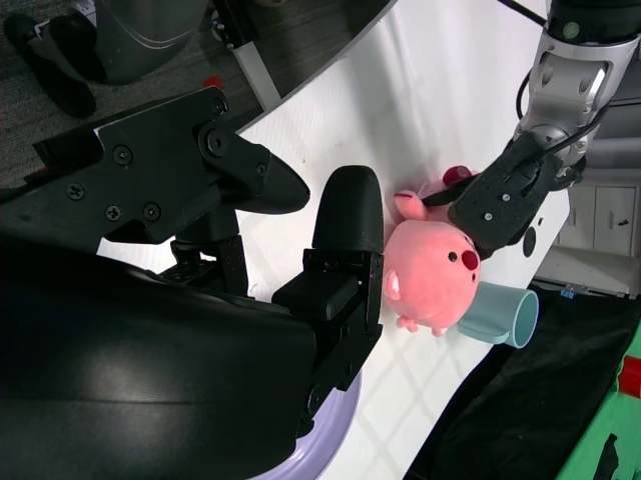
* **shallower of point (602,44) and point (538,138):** point (602,44)
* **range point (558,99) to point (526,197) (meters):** 0.080
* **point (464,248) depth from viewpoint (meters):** 0.395
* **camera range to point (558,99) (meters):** 0.308
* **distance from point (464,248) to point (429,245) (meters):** 0.035
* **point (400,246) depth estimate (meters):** 0.414
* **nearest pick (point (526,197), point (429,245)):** point (526,197)
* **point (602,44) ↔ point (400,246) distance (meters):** 0.231
